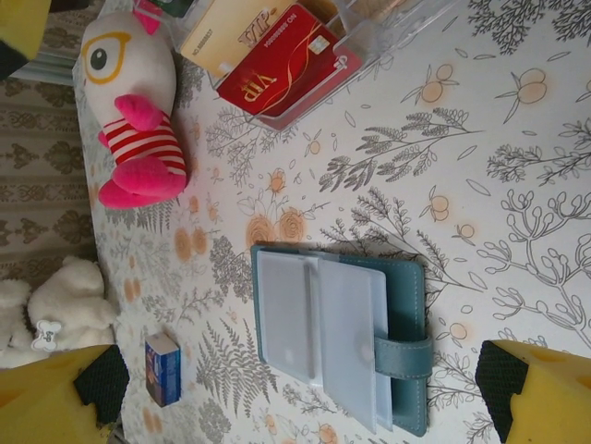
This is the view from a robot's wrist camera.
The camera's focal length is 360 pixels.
### What is the true length of the small blue box, not its size in pixels?
87 millimeters

### What's the depth to the card holder?
204 millimeters

### What is the Euclidean distance between the card holder at pixel (411, 287) and the pink plush toy at pixel (138, 119)?
282 millimeters

